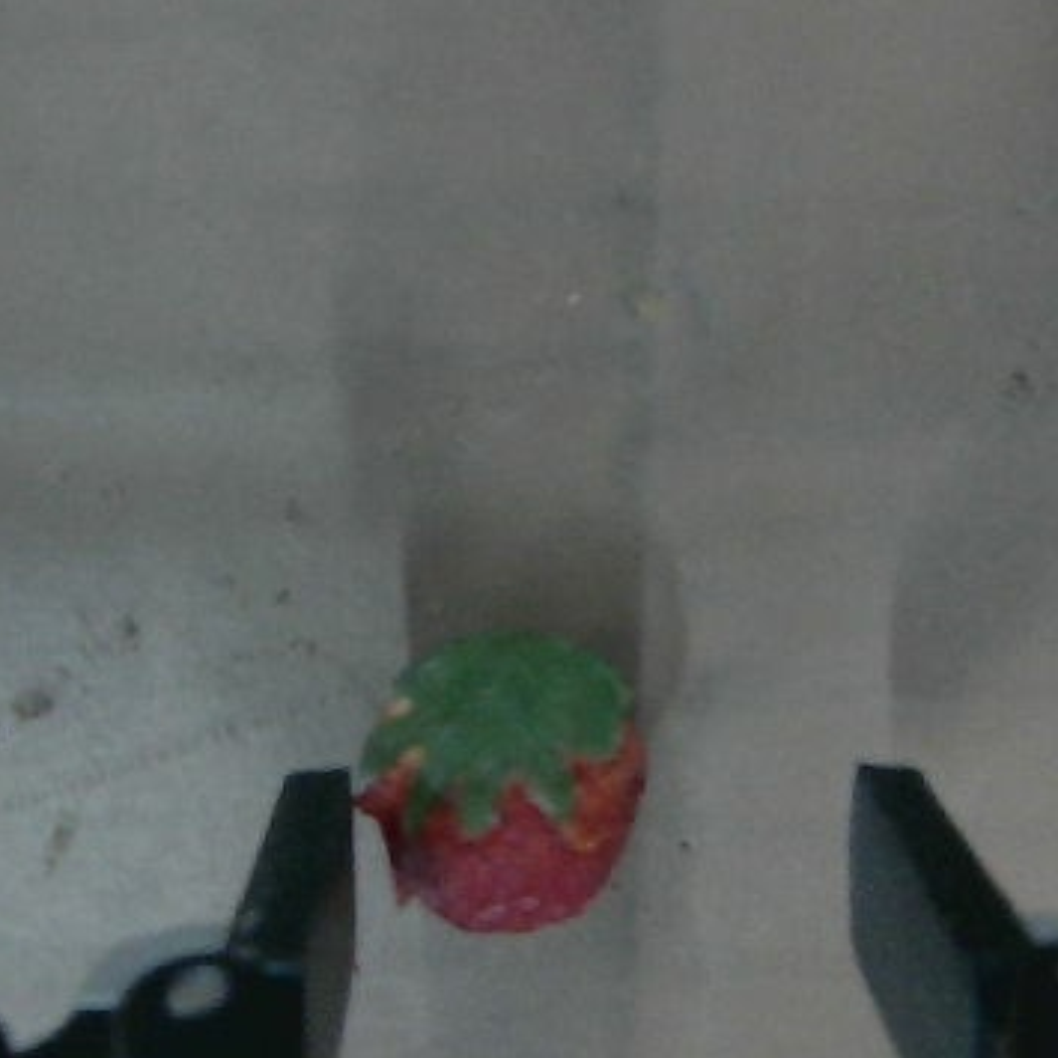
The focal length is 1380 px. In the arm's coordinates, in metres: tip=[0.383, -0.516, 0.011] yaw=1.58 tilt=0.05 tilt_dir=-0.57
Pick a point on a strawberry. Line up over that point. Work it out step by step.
Strawberry: at (502, 764)
Where the gripper would land: (603, 854)
Gap right in the image ≈ -0.012 m
Gap up in the image ≈ 0.017 m
Image right, in the arm's axes = (cos(yaw), sin(yaw)) = (cos(1.58), sin(1.58)) = (-0.009, 1.000)
Image up, in the arm's axes = (-sin(yaw), cos(yaw)) = (-1.000, -0.009)
Move = gap right · image right + gap up · image up = -0.012 · (-0.009, 1.000) + 0.017 · (-1.000, -0.009) = (-0.017, -0.012) m
Goal = tip + move = (0.383, -0.516) + (-0.017, -0.012) = (0.366, -0.528) m
Distance to move = √((-0.017)² + (-0.012)²) = 0.021 m
Lined up to begin with (within 0.02 m)? 0.021 ≥ 0.02, so no
